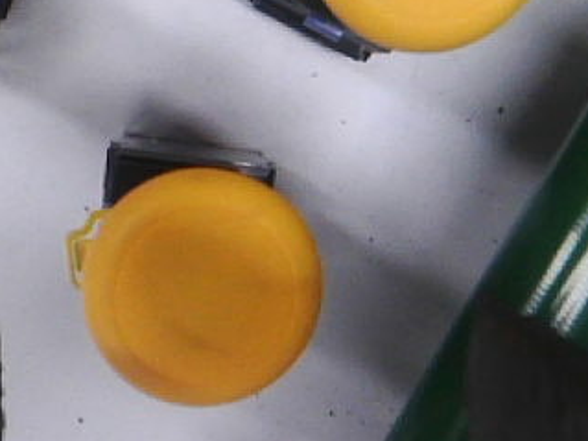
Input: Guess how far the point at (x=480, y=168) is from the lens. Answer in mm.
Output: 222
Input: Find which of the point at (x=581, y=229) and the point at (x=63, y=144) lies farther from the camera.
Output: point at (x=63, y=144)
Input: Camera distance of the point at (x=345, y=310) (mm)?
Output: 224
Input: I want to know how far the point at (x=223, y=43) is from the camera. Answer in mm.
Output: 206
